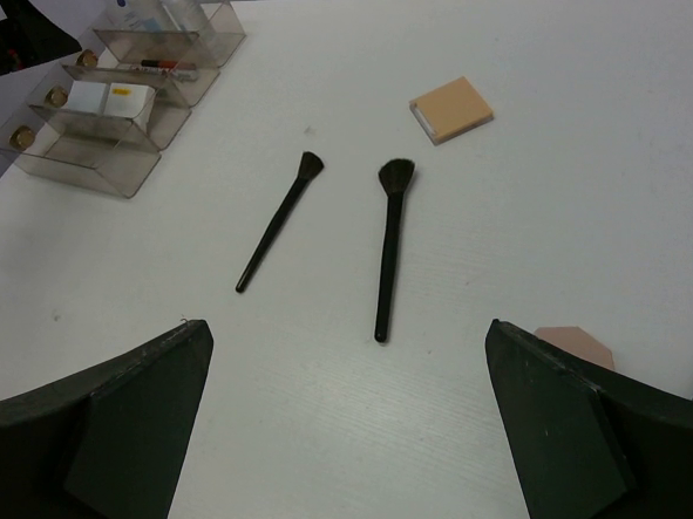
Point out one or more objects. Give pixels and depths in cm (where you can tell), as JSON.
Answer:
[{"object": "pink compact", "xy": [575, 343]}, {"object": "brushes", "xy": [387, 244], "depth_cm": 42.3}]

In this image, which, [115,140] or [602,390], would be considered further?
[115,140]

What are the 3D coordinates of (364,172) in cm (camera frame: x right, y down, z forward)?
(1.8, -9.1, 48.7)

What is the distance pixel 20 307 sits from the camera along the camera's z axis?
53.2 cm

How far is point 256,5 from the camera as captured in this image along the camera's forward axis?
72.3 centimetres

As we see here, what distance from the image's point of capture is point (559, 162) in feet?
1.40

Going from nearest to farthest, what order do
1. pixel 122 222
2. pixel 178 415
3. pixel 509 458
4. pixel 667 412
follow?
pixel 667 412, pixel 178 415, pixel 509 458, pixel 122 222

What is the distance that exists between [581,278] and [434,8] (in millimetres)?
413

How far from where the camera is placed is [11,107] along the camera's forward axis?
710mm

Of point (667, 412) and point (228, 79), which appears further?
point (228, 79)

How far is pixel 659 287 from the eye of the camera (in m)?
0.35

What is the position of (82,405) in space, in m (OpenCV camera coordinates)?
(-0.046, 0.026, 0.080)

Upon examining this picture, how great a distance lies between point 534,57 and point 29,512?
1.846ft

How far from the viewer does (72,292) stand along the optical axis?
52.2cm

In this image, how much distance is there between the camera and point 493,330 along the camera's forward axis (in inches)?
5.64

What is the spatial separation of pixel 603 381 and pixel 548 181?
0.37 m

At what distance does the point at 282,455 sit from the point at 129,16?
0.68 metres

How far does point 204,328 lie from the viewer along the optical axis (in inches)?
5.78
